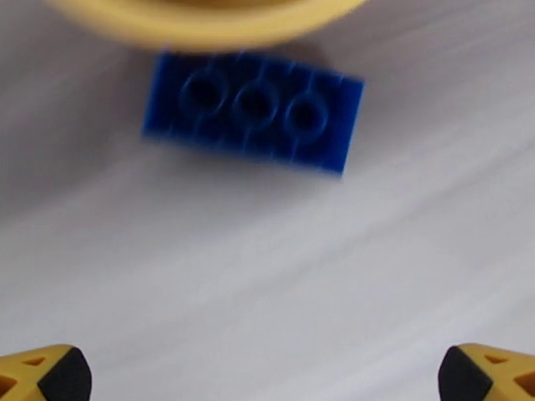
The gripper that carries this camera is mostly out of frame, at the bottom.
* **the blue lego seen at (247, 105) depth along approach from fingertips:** 6.1 cm
